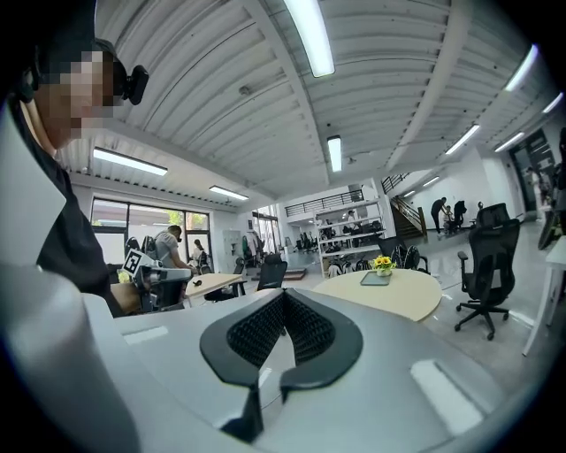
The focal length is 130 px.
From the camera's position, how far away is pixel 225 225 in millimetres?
4843

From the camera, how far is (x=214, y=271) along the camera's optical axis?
4.30 metres

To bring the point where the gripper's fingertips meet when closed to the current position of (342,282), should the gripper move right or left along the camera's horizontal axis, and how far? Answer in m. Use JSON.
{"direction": "right", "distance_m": 0.556}

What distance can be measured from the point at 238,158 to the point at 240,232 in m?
3.13

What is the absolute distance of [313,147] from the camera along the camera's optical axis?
241.5 cm

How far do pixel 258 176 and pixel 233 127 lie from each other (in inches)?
65.98

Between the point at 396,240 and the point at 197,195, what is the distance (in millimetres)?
4994

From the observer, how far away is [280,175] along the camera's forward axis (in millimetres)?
3440

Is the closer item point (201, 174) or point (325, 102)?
point (325, 102)

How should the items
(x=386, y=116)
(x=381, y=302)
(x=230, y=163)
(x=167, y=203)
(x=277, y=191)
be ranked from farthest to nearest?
1. (x=277, y=191)
2. (x=167, y=203)
3. (x=230, y=163)
4. (x=386, y=116)
5. (x=381, y=302)

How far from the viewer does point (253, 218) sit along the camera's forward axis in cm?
568.0

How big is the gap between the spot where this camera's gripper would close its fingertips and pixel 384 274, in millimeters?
1322

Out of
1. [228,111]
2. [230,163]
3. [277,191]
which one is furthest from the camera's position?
[277,191]

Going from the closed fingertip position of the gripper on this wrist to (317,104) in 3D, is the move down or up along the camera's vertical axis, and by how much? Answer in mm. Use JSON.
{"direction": "up", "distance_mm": 1641}

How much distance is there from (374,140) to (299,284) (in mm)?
3882

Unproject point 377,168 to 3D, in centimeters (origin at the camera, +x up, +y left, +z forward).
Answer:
(171.1, -291.2, 351.9)

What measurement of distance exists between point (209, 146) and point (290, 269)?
13.755ft

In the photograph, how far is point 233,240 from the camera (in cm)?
455.4

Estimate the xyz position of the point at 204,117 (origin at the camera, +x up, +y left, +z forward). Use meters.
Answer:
(1.370, 1.022, 1.308)

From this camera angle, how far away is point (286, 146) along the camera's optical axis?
2.30 m

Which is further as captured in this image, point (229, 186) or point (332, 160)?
point (229, 186)

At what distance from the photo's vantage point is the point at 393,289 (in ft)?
2.39

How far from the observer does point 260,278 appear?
6.837ft

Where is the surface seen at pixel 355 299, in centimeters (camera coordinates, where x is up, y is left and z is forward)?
(-51.8, -48.9, 77.4)

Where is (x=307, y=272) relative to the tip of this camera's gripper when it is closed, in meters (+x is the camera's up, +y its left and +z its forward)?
(-1.584, -0.778, 4.117)

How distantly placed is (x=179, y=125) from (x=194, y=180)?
1740mm
